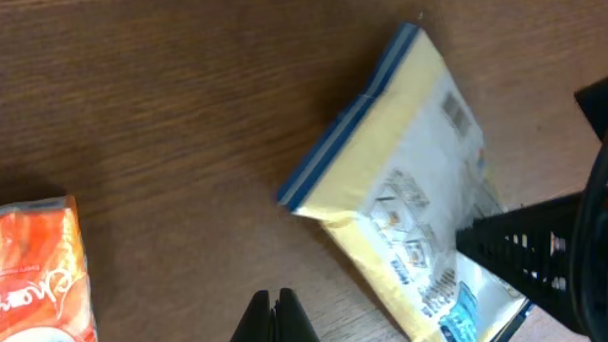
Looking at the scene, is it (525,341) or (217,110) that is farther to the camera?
(525,341)

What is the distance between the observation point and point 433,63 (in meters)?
0.237

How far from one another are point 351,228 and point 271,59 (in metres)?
0.103

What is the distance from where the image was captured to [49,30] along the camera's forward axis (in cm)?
17.6

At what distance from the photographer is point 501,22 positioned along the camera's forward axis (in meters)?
0.298

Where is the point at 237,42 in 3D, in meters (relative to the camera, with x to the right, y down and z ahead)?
(-0.037, -0.070, 0.215)

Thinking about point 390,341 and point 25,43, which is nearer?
point 25,43

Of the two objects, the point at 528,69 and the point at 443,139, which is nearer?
the point at 443,139

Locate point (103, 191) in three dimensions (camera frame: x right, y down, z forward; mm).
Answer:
(-101, 10, 193)

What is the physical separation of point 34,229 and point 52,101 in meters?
0.062

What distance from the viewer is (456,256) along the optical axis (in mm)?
261

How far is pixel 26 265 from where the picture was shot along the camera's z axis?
156 millimetres

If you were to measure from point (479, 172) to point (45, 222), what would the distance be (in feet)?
0.839

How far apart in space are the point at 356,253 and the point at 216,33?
0.140 meters

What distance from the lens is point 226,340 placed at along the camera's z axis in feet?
0.756

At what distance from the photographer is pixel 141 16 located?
193 mm

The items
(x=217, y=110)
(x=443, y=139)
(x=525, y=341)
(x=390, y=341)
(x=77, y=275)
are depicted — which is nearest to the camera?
(x=77, y=275)

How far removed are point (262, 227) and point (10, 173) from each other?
0.427 feet

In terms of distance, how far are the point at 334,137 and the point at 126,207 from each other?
4.48 inches

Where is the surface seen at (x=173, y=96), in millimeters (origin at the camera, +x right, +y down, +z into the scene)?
(-68, -39, 203)

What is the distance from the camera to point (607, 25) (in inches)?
13.74

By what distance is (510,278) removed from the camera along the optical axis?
23.3 cm

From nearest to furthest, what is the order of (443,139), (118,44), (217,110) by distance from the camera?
1. (118,44)
2. (217,110)
3. (443,139)
